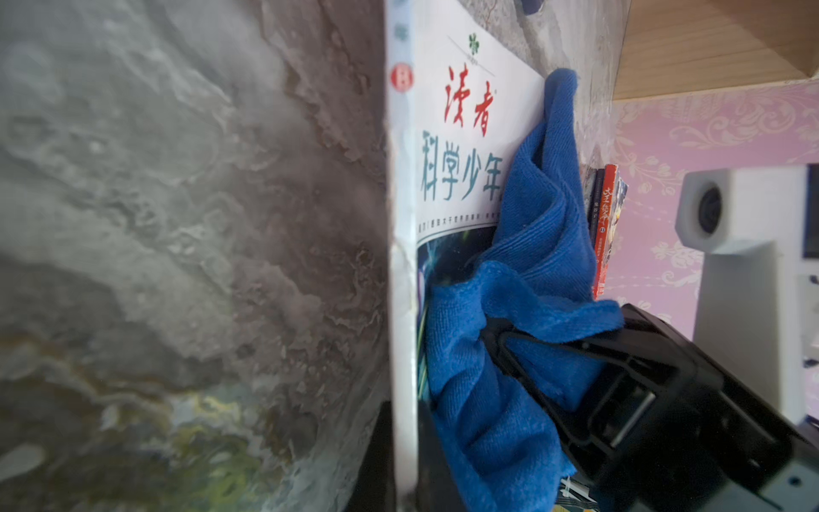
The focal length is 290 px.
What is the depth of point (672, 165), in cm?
58.5
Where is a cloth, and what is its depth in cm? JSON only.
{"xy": [530, 283], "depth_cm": 14.0}
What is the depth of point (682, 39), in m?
0.426
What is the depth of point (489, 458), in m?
0.109
